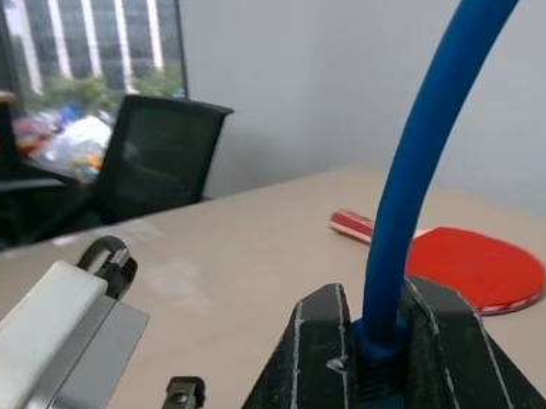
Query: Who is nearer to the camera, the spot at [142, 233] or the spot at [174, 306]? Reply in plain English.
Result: The nearer to the camera, of the spot at [142, 233] and the spot at [174, 306], is the spot at [174, 306].
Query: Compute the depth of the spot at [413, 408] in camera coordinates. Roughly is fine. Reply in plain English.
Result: From the look of it, the spot at [413, 408] is 7 cm from the camera.
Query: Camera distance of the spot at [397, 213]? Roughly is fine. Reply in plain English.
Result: In this image, the depth of the spot at [397, 213] is roughly 7 cm.
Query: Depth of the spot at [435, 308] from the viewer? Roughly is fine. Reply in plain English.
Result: The spot at [435, 308] lies at roughly 8 cm from the camera.
